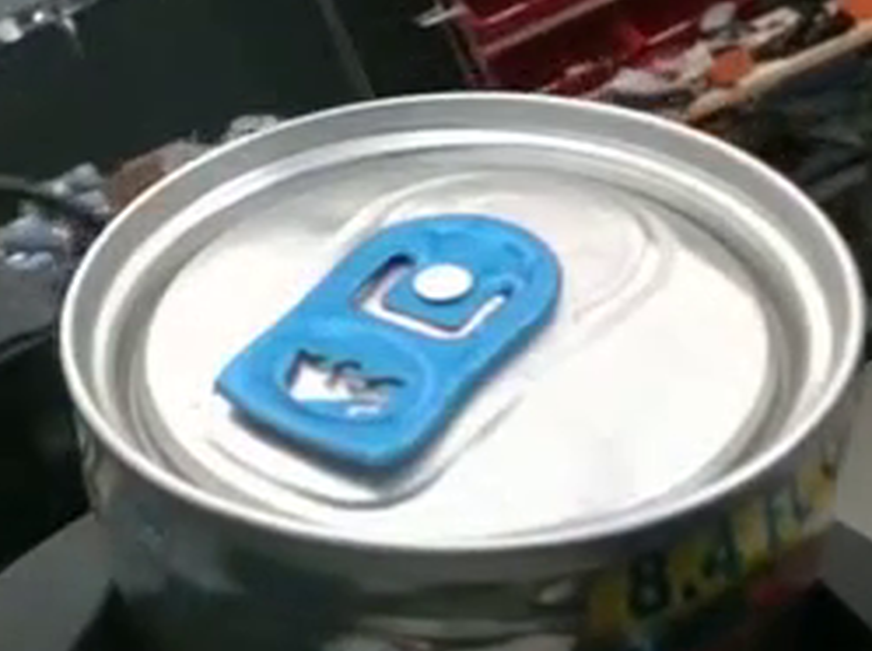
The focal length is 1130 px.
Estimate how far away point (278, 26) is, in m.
4.546
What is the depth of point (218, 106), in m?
4.595
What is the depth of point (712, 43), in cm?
310.4
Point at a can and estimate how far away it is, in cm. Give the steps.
Location: (460, 334)
Opposite edges: (110, 531), (817, 531)
Apparent size = 817 − 110 = 707 px
Actual size ≈ 4.6 cm
Distance from the camera = focal length × actual size ÷ apparent size = 1130 × 4.6 ÷ 707 = 7.4 cm
